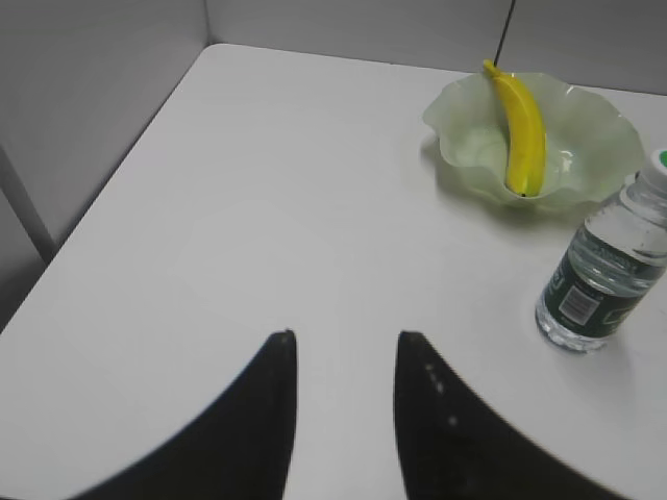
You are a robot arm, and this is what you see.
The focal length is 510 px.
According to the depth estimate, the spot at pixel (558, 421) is 36.3 cm from the camera.
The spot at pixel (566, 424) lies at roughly 36.2 cm from the camera.
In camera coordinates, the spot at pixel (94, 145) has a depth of 48.8 cm.
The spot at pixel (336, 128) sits 59.2 cm from the camera.
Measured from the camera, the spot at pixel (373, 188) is 52.4 cm away.
